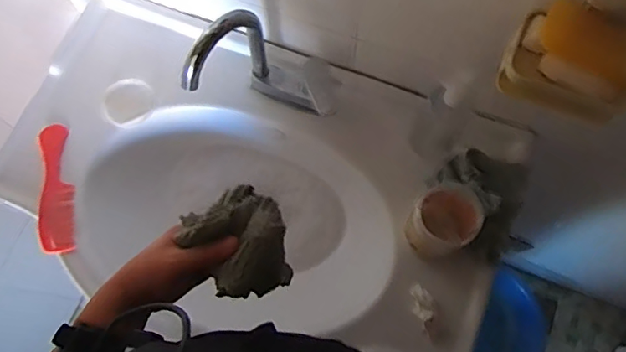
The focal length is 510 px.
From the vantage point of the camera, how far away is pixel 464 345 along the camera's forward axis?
0.74 metres

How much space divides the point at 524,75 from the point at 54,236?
0.69 meters

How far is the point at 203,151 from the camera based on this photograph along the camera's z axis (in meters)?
0.94

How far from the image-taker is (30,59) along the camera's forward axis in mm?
957

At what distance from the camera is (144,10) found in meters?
0.95

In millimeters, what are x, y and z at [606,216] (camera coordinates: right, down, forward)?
(688, 95, 1199)

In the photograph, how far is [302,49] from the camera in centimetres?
83.5

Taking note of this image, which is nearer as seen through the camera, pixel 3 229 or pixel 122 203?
pixel 122 203

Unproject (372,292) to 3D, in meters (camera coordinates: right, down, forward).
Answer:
(0.089, 0.177, 0.774)

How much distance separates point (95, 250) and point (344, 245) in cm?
43.1

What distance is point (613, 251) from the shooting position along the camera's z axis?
124.9 cm

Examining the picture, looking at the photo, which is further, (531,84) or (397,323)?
(397,323)

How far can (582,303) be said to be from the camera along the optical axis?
1.55 m

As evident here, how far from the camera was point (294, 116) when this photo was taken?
0.91m

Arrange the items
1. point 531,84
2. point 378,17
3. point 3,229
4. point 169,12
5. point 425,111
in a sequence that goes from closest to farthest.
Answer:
point 531,84 < point 378,17 < point 425,111 < point 169,12 < point 3,229

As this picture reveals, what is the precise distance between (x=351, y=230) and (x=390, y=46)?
0.31 meters

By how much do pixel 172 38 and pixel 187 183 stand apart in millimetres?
282

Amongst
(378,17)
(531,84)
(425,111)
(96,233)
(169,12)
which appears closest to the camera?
(531,84)

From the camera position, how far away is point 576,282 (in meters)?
1.44

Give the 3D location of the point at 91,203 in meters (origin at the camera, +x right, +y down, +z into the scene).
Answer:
(-0.370, 0.045, 0.855)

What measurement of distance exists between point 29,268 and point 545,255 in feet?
4.22

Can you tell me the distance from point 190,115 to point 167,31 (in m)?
0.20

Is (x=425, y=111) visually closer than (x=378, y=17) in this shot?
No
